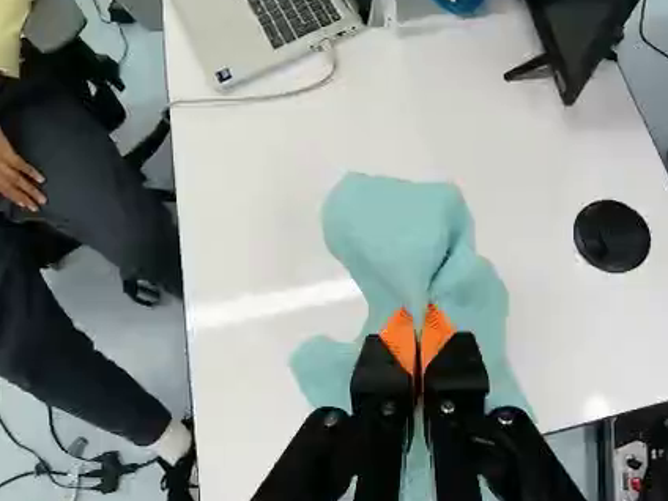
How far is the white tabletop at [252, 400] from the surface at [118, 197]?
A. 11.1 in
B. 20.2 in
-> B
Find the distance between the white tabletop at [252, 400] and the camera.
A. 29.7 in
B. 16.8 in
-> B
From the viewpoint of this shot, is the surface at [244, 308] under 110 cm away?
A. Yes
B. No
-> A
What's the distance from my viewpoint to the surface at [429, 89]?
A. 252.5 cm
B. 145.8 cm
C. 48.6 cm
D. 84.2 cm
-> C
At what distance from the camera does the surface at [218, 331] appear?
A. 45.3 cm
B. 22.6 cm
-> A
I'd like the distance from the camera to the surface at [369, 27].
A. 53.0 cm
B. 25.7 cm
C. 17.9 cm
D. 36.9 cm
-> A
